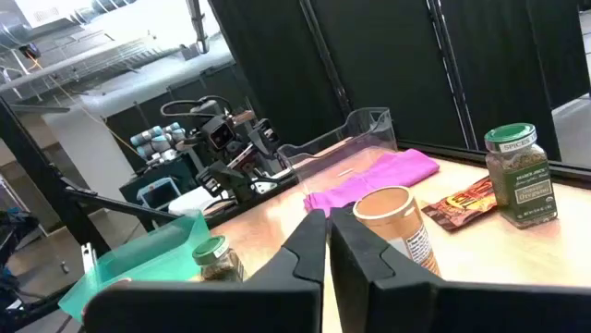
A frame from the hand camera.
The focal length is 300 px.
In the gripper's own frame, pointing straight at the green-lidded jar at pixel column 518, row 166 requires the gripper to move down.
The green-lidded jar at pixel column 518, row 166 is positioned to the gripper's right.
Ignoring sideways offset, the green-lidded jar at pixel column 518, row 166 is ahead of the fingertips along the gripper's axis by 19 centimetres.
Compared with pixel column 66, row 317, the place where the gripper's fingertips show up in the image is higher.
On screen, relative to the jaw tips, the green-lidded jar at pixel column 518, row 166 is higher.
